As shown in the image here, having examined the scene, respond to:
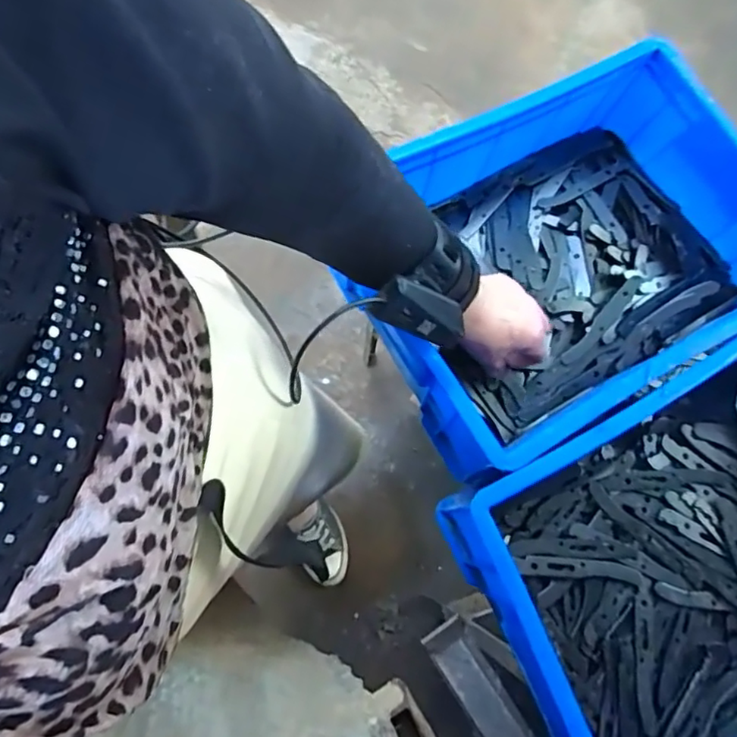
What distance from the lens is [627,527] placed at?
0.540 metres

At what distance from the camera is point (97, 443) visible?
166mm

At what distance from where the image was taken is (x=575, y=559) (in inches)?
20.86

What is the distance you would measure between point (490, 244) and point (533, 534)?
0.298m

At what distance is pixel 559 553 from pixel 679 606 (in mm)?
116

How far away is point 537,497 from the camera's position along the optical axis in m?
0.545

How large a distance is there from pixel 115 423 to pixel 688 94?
64.1cm

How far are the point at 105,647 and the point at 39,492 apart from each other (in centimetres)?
5.3

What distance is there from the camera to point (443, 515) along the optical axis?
550 mm

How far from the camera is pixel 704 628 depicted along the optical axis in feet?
1.738

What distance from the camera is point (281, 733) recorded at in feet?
1.443

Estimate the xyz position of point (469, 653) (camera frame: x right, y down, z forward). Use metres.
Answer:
(0.084, 0.233, 0.491)

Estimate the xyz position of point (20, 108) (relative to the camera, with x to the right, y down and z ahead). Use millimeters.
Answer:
(-71, -53, 112)

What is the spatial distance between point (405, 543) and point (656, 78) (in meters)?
0.912

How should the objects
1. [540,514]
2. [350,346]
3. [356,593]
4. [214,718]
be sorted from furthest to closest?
[350,346]
[356,593]
[540,514]
[214,718]

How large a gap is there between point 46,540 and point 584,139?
69.8cm

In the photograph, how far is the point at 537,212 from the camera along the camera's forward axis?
640 mm

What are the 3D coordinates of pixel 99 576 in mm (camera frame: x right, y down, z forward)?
(-77, 59, 168)

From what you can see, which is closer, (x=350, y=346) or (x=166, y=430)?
(x=166, y=430)

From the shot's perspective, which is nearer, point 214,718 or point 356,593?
point 214,718

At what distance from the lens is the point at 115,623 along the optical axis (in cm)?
17.5

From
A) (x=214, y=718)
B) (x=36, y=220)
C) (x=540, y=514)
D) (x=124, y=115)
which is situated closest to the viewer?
(x=36, y=220)

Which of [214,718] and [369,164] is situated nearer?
[369,164]
